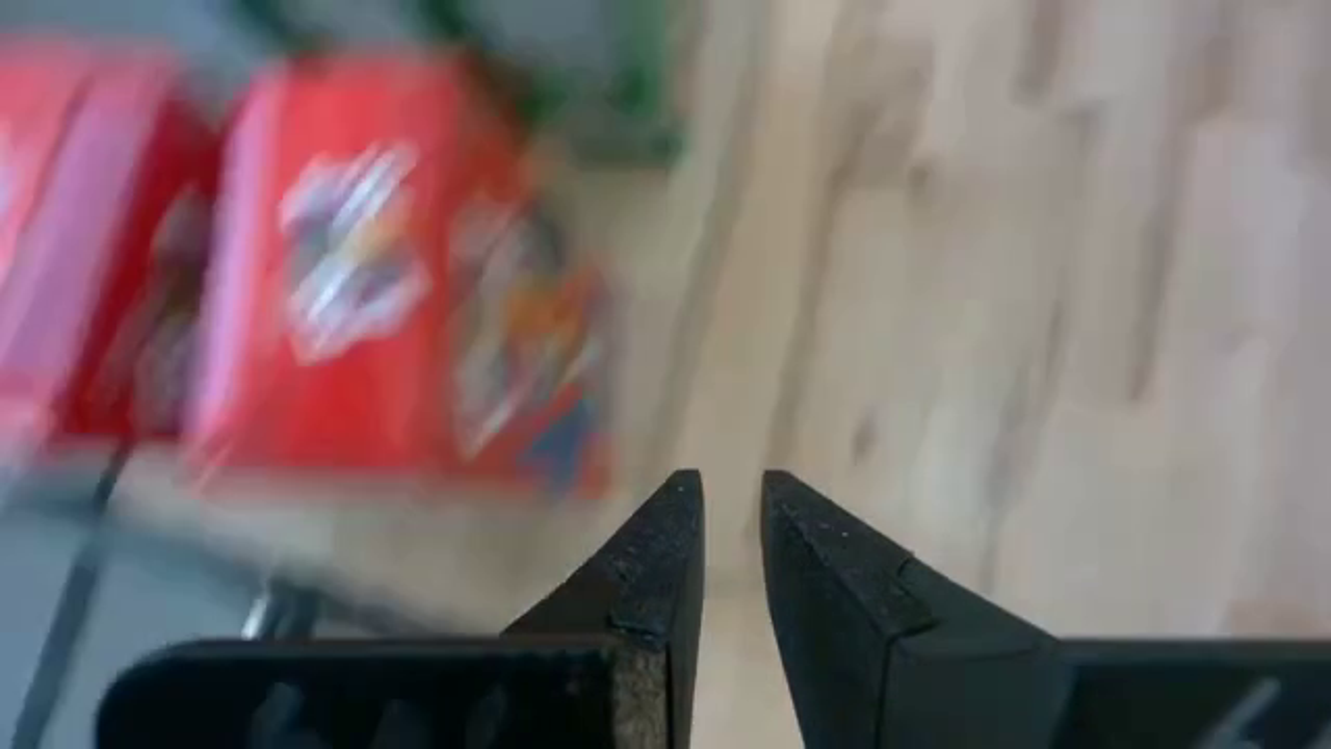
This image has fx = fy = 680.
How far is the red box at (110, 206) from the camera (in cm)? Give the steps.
True size ≈ 7.0 cm
Opposite edges: (110, 50), (110, 435)
Apparent size = 435 − 50 = 385 px
Depth = focal length × true size / apparent size = 680 × 7.0 / 385 = 12.4 cm
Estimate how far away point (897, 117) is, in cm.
36.9
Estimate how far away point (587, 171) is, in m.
0.246
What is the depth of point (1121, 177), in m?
0.342
